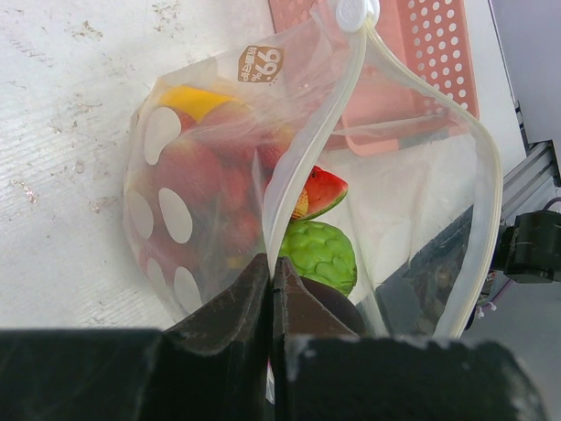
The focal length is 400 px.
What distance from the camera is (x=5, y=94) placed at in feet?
0.93

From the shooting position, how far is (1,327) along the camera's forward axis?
0.915 ft

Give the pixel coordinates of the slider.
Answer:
(357, 8)

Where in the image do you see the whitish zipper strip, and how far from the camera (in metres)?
(296, 167), 0.134 metres

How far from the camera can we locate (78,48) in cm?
30.7

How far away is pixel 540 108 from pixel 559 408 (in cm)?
57.5

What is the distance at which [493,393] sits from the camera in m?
0.03

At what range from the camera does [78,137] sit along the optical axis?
12.08 inches

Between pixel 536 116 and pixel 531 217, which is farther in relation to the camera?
pixel 536 116

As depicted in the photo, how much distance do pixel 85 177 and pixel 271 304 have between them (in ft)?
0.81

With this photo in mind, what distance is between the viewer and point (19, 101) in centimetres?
28.7

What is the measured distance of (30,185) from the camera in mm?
289

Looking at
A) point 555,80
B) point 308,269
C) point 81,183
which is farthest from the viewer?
point 555,80

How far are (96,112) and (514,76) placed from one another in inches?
27.53

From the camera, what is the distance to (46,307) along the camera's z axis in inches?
11.55

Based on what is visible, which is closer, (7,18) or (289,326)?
(289,326)

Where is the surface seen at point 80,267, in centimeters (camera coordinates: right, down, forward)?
(-15.4, 4.4, 30.7)

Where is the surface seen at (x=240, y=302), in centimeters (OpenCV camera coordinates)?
(-1.0, 2.2, 9.5)

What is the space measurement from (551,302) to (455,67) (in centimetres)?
53.3
